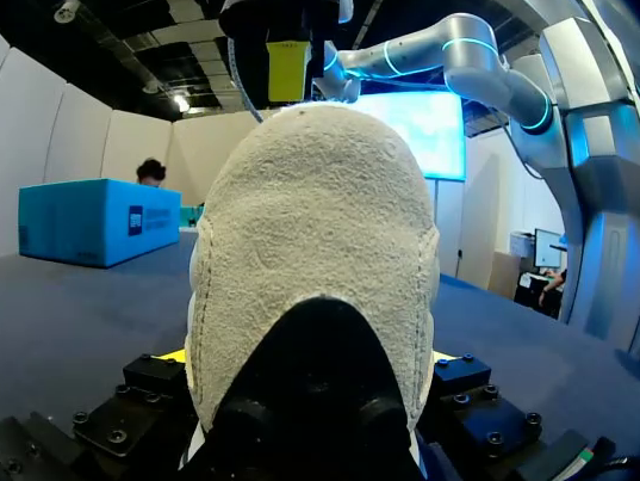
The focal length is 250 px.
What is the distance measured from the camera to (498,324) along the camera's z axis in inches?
9.09

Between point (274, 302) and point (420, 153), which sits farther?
point (420, 153)

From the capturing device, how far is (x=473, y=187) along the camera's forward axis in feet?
8.192

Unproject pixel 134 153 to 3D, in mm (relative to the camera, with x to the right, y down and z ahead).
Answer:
(-1933, -938, 2003)

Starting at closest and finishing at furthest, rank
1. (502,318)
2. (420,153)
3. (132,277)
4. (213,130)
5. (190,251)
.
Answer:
(502,318) → (132,277) → (190,251) → (420,153) → (213,130)

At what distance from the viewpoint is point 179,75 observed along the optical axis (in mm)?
3393

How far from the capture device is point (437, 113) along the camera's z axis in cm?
143.4

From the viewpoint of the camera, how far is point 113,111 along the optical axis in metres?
1.664

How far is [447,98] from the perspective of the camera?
4.526 feet

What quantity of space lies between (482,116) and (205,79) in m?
4.624

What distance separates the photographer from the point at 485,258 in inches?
101.20

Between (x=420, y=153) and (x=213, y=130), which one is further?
(x=213, y=130)

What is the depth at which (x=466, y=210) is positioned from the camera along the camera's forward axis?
2506 millimetres

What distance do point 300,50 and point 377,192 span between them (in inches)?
4.87

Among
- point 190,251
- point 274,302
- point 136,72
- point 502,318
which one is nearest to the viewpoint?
point 274,302

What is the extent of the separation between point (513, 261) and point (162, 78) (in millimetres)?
6164

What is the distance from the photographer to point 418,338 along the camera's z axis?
0.162ft

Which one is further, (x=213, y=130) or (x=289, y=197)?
(x=213, y=130)

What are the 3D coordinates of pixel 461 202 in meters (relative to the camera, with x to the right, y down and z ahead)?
(1.503, -0.411, 2.352)

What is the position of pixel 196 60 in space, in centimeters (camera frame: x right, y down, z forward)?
(-204.9, -309.1, 308.6)

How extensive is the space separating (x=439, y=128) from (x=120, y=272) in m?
1.787

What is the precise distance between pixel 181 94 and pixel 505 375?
5.578 m

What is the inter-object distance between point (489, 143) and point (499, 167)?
1.278ft
